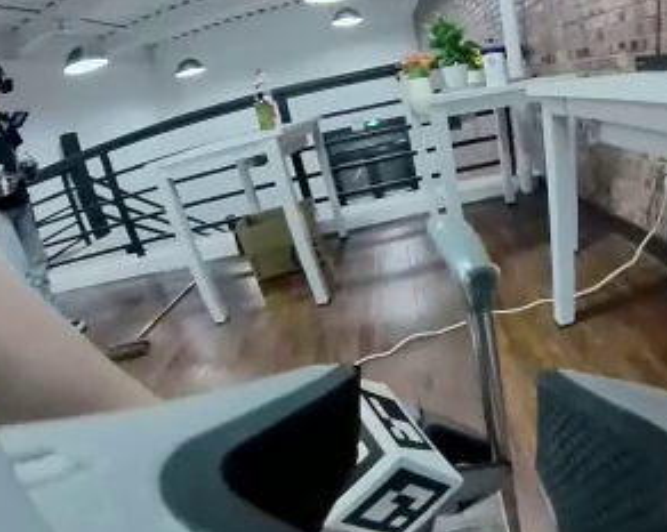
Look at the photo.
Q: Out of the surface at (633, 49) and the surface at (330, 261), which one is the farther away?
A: The surface at (330, 261), I'd say.
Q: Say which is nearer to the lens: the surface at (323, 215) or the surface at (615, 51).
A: The nearer one is the surface at (615, 51).
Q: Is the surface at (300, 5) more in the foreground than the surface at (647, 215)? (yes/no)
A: No.
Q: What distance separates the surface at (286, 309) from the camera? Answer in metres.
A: I'd estimate 1.61 meters.
